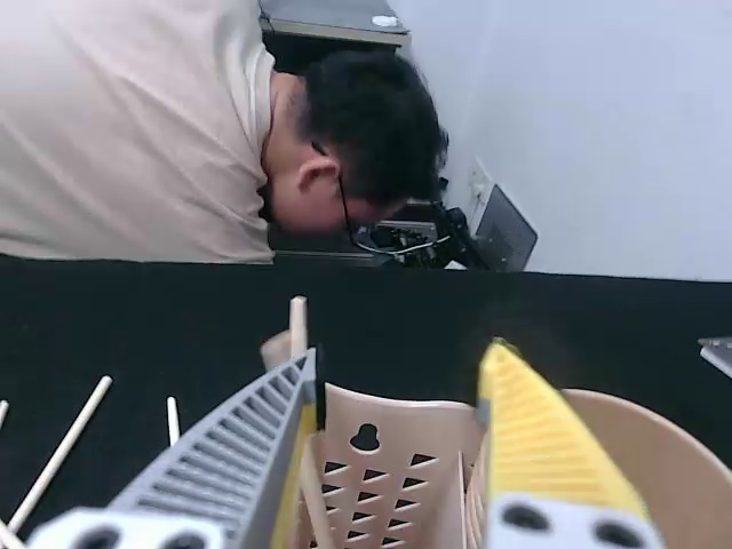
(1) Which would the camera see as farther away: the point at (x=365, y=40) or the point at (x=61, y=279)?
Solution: The point at (x=365, y=40).
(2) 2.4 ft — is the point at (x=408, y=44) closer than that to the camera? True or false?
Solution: False.
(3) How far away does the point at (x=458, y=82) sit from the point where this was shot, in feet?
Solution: ~5 ft.
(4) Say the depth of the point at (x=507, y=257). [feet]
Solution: ~5 ft.
